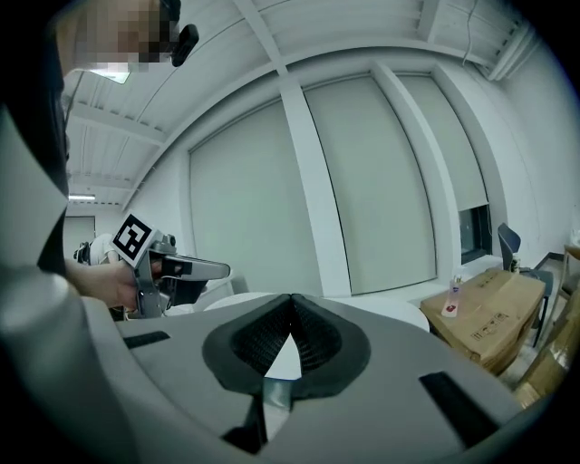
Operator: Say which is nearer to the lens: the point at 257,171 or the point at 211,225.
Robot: The point at 257,171.
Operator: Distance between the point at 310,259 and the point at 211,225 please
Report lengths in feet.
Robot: 4.1ft.
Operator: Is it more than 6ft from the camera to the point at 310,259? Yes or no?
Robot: No.
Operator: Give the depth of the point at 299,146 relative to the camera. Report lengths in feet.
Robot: 3.3ft.
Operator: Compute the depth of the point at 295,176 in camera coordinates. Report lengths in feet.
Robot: 4.0ft.
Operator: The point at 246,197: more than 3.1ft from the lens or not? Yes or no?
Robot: Yes.
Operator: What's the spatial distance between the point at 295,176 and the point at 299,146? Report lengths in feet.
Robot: 0.9ft.
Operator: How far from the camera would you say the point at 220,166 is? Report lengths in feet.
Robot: 4.8ft.
